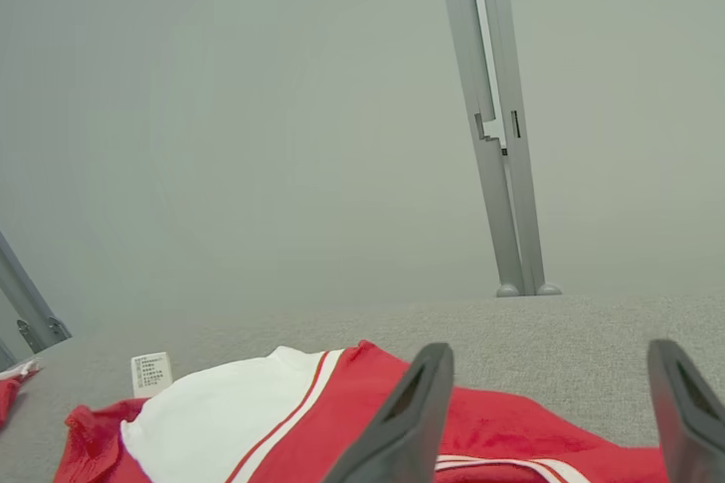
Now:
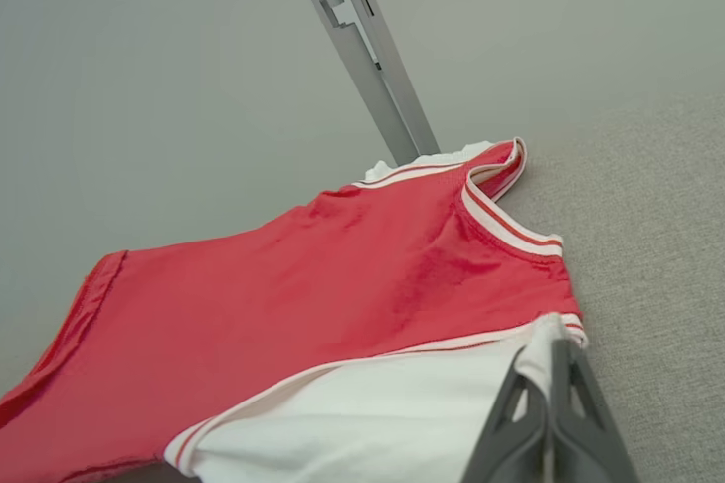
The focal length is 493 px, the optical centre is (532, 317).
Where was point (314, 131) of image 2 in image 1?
[430, 223]
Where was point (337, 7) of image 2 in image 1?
[488, 122]
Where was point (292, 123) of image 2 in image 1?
[413, 211]
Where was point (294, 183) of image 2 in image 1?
[396, 263]
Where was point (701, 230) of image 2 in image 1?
out of view
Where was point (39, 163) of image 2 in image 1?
[171, 187]
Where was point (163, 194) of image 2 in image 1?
[272, 242]
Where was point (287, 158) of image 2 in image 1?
[397, 240]
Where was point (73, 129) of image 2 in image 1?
[213, 166]
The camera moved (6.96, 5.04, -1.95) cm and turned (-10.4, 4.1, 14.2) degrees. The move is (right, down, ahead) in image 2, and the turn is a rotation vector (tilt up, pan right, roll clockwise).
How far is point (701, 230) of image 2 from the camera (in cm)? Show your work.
Same point in image 1: out of view, so can't triangulate
Estimated depth ≈ 27.1 cm
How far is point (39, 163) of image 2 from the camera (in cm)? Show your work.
Same point in image 1: (171, 187)
Lens distortion: too large to triangulate
Estimated depth ≈ 73.9 cm
